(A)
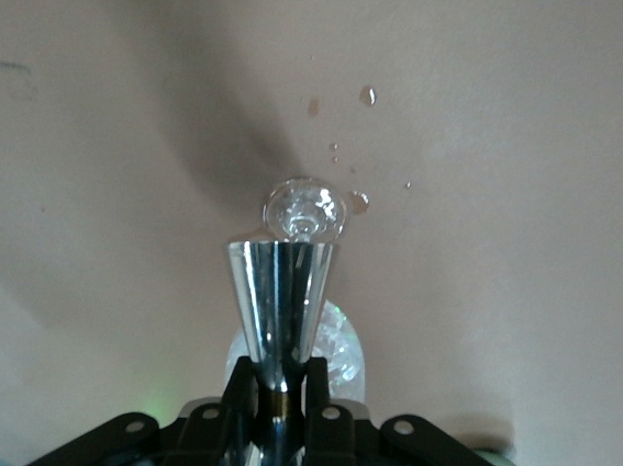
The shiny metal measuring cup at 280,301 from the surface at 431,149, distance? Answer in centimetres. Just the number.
20.5
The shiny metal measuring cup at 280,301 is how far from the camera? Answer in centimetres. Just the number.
14.3
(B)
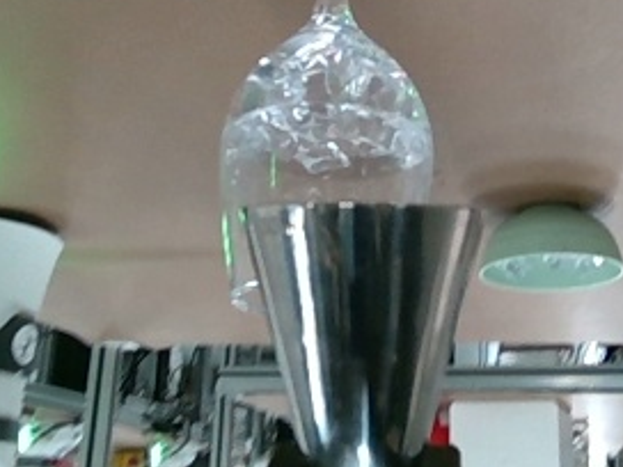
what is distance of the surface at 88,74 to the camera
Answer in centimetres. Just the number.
58.8
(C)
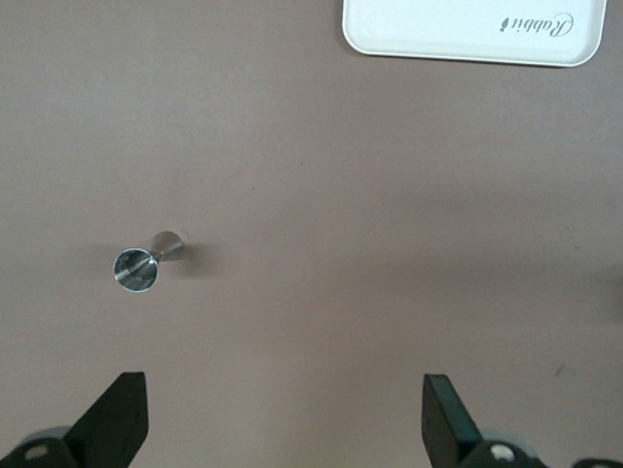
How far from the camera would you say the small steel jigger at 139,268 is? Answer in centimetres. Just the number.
50.4
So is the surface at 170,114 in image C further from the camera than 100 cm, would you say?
no
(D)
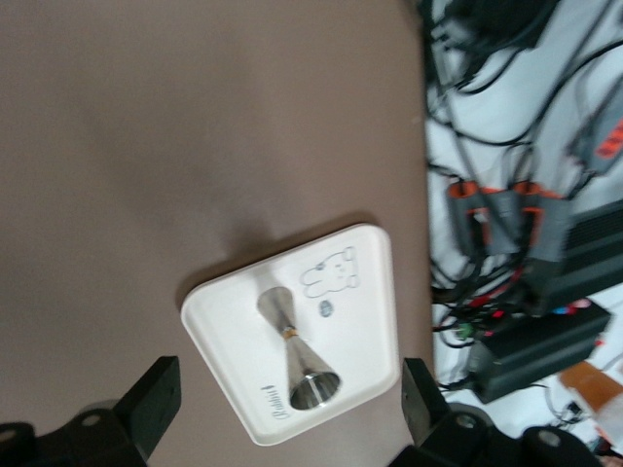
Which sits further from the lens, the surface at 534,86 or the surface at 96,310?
surface at 534,86
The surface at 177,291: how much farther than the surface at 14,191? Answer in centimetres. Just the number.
9.0
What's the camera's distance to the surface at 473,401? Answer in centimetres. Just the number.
71.1
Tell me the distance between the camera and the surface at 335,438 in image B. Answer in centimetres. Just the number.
14.5
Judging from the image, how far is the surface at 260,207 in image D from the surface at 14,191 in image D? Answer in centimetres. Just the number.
17.8
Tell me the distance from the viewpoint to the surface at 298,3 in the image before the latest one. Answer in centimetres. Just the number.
55.0
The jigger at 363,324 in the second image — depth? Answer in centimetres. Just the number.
14.2
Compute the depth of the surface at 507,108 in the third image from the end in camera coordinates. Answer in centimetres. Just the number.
60.2
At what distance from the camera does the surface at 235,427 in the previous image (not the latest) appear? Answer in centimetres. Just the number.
65.9
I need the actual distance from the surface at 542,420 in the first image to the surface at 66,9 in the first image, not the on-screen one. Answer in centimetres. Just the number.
65.8
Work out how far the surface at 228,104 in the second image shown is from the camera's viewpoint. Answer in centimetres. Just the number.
62.0
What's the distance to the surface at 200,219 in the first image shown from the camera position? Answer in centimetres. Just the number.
35.1
